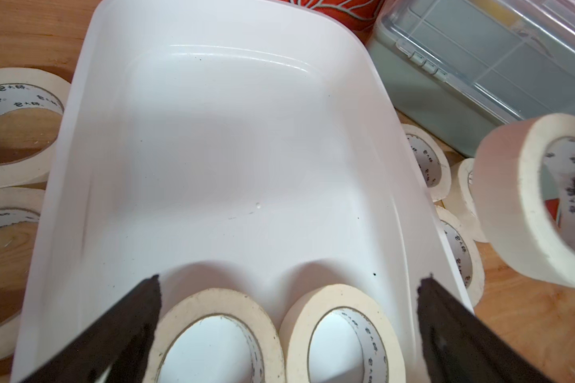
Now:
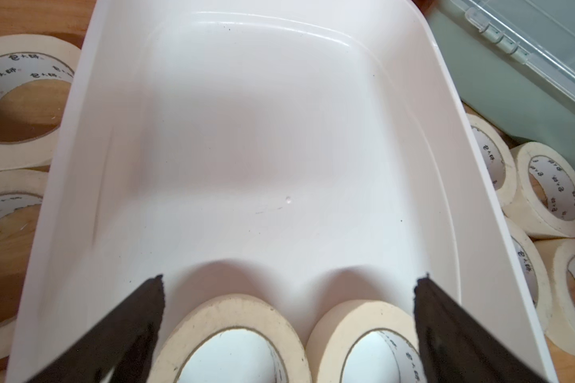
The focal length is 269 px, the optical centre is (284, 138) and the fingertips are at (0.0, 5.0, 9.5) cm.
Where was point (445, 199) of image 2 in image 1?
[391, 196]
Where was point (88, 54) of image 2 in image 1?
[78, 85]
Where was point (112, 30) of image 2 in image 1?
[98, 63]
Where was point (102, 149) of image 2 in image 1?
[90, 165]
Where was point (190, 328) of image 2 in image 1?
[173, 318]
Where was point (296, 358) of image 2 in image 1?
[268, 337]
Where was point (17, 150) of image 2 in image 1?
[6, 170]
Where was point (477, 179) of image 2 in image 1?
[414, 181]
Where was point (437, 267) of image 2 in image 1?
[389, 255]
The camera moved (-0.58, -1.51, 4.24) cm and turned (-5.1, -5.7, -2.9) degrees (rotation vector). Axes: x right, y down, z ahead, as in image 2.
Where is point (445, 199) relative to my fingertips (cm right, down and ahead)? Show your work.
Same point in image 1: (391, 196)
Lens distortion: small
With the camera's turn undone = (391, 196) rotated by (5.1, 5.7, 2.9) degrees = (419, 180)
Disparity in x = 419 − 445 = -26 px
Pixels from centre = 419 − 284 = 135 px
Depth = (focal length × move right − pixels from centre × move ahead) ÷ disparity = (269 × (-0.58) − 135 × 4.24) ÷ (-26) = (-156.02 − 572.4) ÷ (-26) = -728.42 ÷ (-26) = 28.0 cm
Right of the camera ≈ 16.7 cm
Down from the camera ≈ 5.9 cm
From the fingertips = (right, down, depth) − fingertips = (16.7, 5.9, 28.0) − (0.0, 5.0, 9.5) = (16.7, 0.9, 18.5) cm
Between the fingers? no
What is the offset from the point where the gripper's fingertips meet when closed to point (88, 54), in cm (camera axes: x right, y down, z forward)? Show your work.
Same point in image 1: (78, 85)
Lens distortion: small
With the camera's turn undone = (78, 85) rotated by (5.1, 5.7, 2.9) degrees = (117, 55)
Disparity in x = 117 − 88 = 29 px
Pixels from centre = 117 − 284 = -167 px
Depth = (focal length × move right − pixels from centre × move ahead) ÷ disparity = (269 × (-0.58) − (-167) × 4.24) ÷ 29 = (-156.02 − (-708.08)) ÷ 29 = 552.06 ÷ 29 = 19.0 cm
Right of the camera ≈ -13.9 cm
Down from the camera ≈ -5.6 cm
From the fingertips = (right, down, depth) − fingertips = (-13.9, -5.6, 19.0) − (0.0, 5.0, 9.5) = (-13.9, -10.6, 9.5) cm
Between the fingers? no
